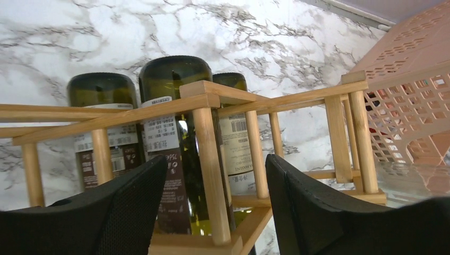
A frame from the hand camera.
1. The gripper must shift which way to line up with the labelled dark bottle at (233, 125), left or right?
right
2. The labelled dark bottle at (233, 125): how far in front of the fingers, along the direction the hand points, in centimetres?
approximately 11.0cm
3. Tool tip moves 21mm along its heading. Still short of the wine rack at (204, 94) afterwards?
yes
